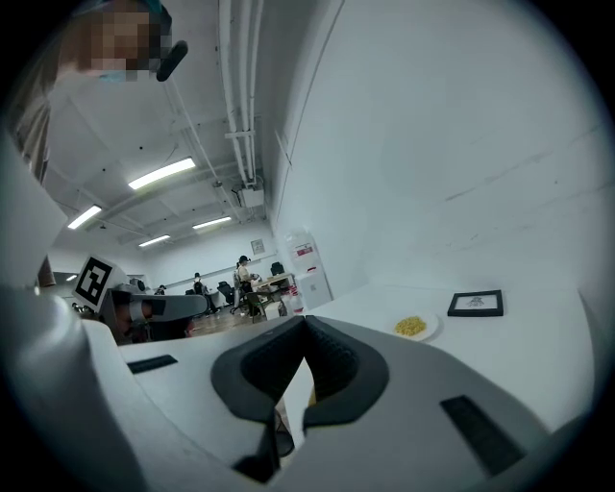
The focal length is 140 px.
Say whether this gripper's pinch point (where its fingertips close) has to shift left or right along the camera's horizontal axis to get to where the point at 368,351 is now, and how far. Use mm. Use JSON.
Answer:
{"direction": "right", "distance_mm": 44}

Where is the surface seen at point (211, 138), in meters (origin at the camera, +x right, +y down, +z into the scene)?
(-1.777, -2.039, 2.150)

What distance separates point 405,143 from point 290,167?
4.844 feet

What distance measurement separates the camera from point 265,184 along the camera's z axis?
148.02 inches

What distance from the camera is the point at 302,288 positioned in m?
1.47

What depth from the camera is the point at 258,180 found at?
10.697ft

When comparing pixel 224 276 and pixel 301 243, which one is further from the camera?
pixel 224 276

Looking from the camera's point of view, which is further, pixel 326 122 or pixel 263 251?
pixel 263 251

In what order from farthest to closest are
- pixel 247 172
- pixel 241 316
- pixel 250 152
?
pixel 241 316 > pixel 247 172 > pixel 250 152

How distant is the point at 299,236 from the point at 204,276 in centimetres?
467.7

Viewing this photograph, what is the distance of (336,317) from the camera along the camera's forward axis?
561 millimetres

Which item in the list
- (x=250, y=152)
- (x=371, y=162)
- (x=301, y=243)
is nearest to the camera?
(x=371, y=162)

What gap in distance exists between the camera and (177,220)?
154.08 inches

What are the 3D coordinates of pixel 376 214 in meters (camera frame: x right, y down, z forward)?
(0.352, -0.146, 0.661)

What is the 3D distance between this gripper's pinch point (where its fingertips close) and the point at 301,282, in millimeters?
1409

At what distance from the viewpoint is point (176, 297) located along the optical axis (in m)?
0.14

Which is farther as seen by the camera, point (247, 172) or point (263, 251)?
point (263, 251)

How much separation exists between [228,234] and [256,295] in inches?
122.97

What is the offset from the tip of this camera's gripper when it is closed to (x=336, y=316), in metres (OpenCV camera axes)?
(0.145, 0.252, 0.463)

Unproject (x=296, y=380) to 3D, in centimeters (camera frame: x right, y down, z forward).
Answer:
(-1.9, 33.5, 28.1)

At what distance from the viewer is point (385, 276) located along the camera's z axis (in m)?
0.70

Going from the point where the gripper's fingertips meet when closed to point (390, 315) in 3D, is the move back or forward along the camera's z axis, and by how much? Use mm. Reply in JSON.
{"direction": "forward", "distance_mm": 317}

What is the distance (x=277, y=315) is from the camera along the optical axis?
2635 mm

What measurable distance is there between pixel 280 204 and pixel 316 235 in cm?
168.7

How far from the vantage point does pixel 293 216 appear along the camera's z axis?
84.39 inches

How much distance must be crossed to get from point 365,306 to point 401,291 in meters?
0.18

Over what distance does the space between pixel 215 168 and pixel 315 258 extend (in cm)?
303.6
